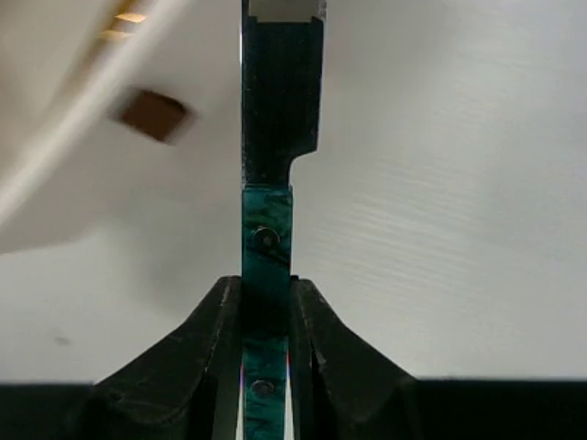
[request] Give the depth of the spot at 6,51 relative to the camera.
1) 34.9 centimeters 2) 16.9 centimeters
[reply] 1)
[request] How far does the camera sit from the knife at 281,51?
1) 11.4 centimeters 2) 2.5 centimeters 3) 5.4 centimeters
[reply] 1)
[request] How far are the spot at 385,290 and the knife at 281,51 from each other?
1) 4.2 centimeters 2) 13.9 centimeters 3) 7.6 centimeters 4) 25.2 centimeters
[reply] 4)
